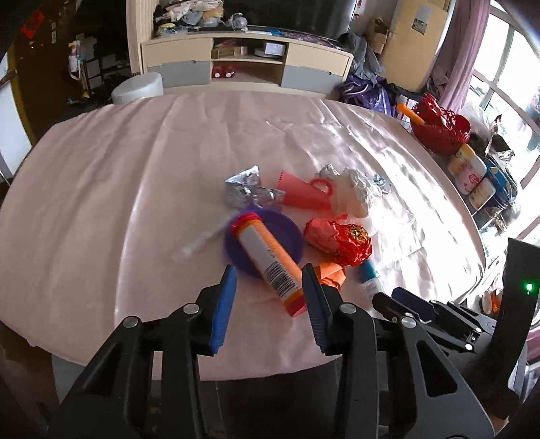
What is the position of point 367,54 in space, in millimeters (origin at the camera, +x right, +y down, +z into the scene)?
(784, -1309, 1150)

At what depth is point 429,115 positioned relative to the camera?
0.402m

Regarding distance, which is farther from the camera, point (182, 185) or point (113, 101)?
point (113, 101)

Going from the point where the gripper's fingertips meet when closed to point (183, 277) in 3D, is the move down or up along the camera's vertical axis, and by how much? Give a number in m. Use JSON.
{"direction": "down", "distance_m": 0.021}

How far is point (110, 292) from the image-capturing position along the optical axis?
5.80 inches

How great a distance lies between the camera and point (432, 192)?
1.053ft

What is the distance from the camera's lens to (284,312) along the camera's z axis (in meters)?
0.171

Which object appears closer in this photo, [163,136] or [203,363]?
[203,363]

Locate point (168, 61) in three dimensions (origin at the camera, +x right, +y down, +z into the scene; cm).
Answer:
(-67.3, -103.5, 96.7)

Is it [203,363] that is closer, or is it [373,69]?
[203,363]

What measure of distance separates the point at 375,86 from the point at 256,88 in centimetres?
94.9

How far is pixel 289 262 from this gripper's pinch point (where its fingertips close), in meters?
0.031

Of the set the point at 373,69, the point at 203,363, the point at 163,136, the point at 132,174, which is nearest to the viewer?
the point at 203,363

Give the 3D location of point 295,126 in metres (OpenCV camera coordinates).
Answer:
(0.046, -0.168, 0.356)

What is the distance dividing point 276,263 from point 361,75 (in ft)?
5.668

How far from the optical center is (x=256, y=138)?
0.312 metres

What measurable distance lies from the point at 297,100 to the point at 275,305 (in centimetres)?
44.7

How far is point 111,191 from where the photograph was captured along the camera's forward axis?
8.35 inches

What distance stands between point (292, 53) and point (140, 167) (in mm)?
1362

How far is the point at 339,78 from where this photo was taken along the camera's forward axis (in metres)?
1.242

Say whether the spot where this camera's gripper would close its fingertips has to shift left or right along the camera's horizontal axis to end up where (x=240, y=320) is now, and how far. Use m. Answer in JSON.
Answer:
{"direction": "left", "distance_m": 0.026}

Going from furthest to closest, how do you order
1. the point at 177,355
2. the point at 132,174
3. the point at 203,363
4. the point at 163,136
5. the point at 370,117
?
the point at 370,117 > the point at 163,136 > the point at 132,174 > the point at 203,363 > the point at 177,355

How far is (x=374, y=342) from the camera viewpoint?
56 millimetres

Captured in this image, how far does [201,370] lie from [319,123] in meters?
0.430

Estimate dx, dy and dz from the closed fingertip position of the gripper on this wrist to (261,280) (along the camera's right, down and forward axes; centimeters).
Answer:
(-0.8, 2.3, 5.6)

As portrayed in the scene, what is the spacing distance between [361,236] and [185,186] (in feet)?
0.666

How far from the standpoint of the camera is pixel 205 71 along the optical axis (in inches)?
43.62
